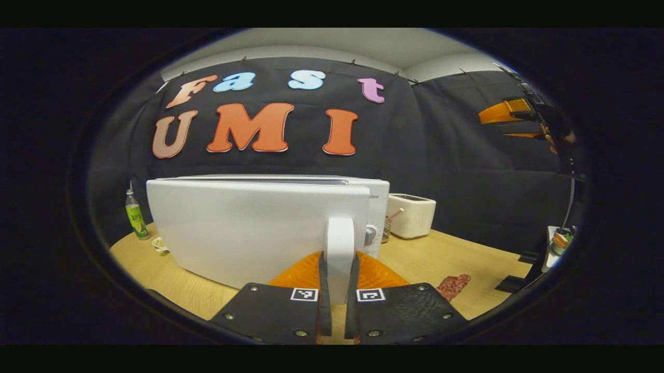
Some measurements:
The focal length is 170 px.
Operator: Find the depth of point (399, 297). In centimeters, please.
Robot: 6 centimeters
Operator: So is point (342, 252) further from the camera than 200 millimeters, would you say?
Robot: no
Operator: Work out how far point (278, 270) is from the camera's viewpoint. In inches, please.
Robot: 6 inches
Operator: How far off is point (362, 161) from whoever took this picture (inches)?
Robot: 31 inches
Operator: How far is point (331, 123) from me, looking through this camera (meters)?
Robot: 0.72 meters
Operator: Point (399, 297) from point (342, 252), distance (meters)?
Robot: 0.07 meters
